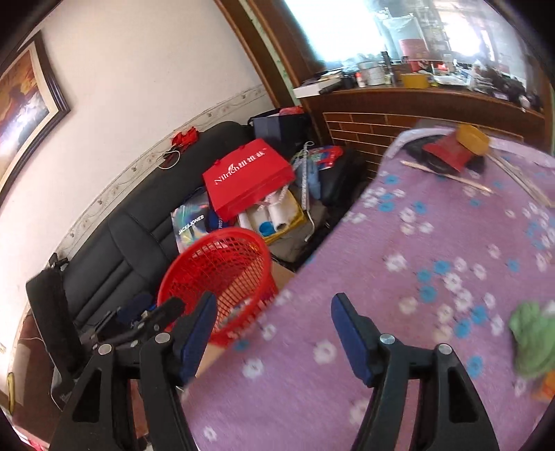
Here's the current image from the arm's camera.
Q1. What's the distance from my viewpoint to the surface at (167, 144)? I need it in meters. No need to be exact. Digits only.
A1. 1.10

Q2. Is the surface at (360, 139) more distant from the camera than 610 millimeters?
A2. Yes

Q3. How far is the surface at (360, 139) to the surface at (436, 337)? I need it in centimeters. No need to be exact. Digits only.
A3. 98

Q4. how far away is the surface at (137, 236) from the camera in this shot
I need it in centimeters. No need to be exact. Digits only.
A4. 95

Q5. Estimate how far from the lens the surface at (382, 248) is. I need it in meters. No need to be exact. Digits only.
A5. 0.25

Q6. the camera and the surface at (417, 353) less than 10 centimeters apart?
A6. Yes

